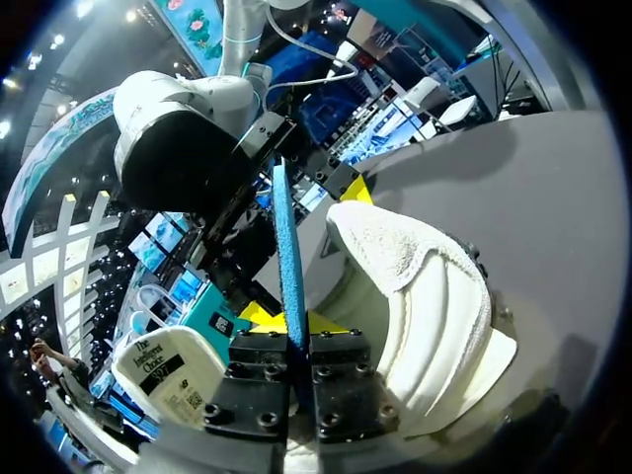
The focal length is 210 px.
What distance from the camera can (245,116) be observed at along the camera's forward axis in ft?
0.84

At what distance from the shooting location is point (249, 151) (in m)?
0.13

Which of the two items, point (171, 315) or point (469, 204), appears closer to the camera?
point (469, 204)

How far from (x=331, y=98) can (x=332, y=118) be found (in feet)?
0.89

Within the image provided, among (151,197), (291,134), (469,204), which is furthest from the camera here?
(469,204)

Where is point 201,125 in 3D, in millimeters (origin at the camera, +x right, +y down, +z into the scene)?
(-61, -63, 96)

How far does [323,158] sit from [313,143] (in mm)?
13

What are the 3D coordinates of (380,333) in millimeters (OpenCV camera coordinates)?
(66, 90, 171)

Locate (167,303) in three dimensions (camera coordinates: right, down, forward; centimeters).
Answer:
(-392.3, 186.2, 460.9)

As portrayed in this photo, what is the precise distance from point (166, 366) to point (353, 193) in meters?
0.15

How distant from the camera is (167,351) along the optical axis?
83mm

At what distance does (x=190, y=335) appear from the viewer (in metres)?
0.09

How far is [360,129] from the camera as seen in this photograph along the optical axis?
2183 millimetres

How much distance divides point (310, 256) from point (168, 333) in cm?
41.8

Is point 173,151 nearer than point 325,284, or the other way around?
point 173,151

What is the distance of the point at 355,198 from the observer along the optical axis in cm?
11.8

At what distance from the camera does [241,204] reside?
0.15 meters

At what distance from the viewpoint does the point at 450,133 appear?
29.7 cm

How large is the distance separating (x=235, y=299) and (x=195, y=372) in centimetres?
6.2

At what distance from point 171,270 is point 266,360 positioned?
7.19 m

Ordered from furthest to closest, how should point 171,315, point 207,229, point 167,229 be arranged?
point 167,229
point 171,315
point 207,229

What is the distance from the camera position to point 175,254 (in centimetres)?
573.5

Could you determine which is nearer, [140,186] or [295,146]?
[140,186]
